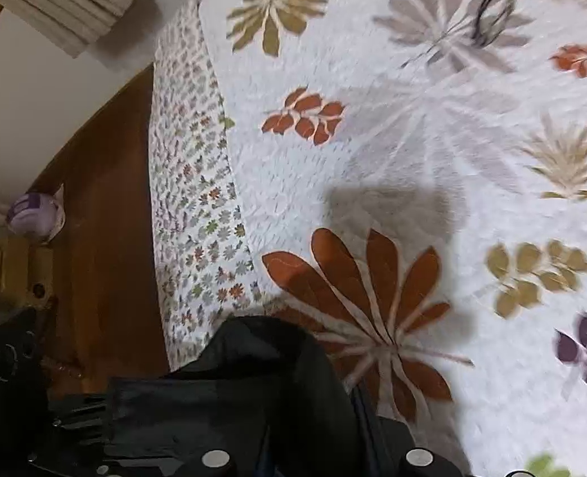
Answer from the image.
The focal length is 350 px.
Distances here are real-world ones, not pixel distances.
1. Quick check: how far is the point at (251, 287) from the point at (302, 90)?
~197 millimetres
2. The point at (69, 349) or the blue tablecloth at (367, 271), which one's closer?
I'd need a view that shows the blue tablecloth, and this one doesn't.
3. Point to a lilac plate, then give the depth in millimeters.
I can't spot any lilac plate.
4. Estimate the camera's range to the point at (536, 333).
It's roughly 206 millimetres from the lens.
